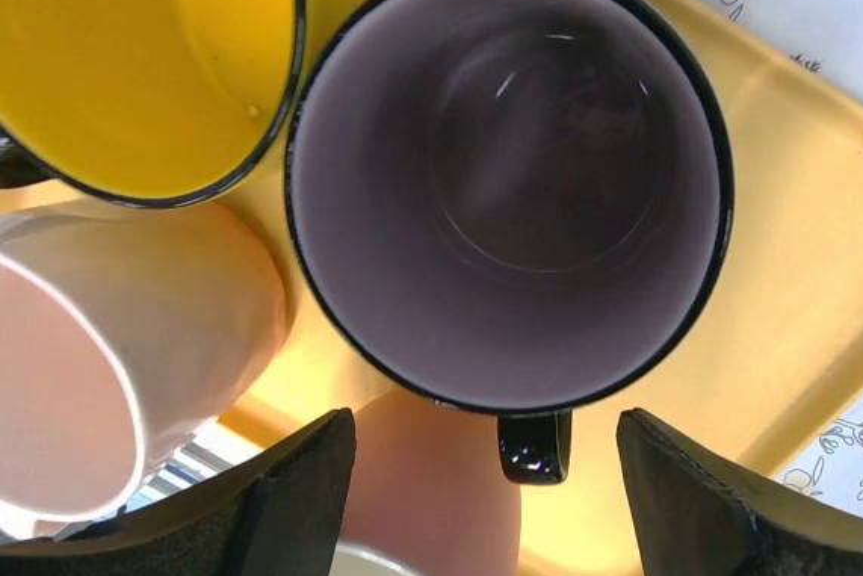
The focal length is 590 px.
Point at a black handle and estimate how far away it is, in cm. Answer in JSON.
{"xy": [535, 443], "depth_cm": 14.8}
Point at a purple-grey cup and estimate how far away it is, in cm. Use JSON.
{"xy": [505, 191], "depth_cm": 18.8}
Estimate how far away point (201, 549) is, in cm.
7.2
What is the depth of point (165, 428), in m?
0.17
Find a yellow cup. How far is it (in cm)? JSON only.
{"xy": [136, 70], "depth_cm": 16.8}
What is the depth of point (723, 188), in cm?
10.4
